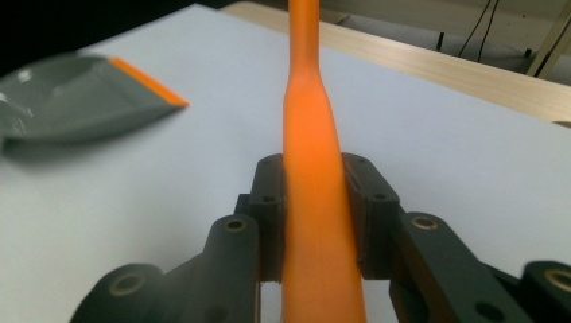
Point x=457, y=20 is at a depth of 1.157 m.
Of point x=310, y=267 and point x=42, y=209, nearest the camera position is point x=310, y=267.
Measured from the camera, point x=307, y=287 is 0.071 m away.
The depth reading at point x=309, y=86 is 0.108 m.
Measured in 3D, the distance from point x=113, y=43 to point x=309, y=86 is 0.444 m.
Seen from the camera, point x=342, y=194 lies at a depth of 0.088 m.
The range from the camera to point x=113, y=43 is 0.433 m.
